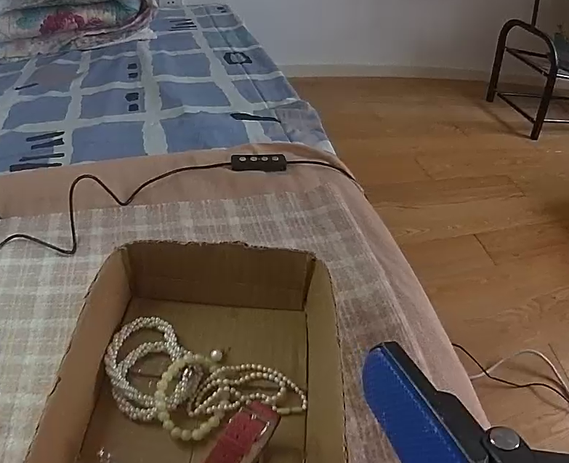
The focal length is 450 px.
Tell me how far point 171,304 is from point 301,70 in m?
1.495

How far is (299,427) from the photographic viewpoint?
300 millimetres

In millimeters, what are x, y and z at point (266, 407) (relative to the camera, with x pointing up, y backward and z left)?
(-109, -264, 7)

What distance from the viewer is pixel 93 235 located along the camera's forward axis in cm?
43.7

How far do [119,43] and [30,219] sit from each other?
0.736m

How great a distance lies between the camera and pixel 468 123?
1522mm

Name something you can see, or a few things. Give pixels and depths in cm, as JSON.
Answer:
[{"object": "box", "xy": [55, 401], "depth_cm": 23.6}]

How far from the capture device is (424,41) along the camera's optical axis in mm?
1729

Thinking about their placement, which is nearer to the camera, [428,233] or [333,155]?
[333,155]

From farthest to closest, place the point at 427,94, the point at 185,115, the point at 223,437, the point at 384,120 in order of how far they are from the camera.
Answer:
the point at 427,94
the point at 384,120
the point at 185,115
the point at 223,437

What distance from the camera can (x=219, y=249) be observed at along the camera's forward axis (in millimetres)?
353

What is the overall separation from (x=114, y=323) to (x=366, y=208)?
0.324m

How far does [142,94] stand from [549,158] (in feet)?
4.522

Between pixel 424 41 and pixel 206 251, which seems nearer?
pixel 206 251

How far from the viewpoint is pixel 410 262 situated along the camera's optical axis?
37.35 inches

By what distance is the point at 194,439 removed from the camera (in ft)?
0.920

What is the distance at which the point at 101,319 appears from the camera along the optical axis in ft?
1.022

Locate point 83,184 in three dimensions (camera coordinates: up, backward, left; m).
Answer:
(0.057, -0.502, 0.242)
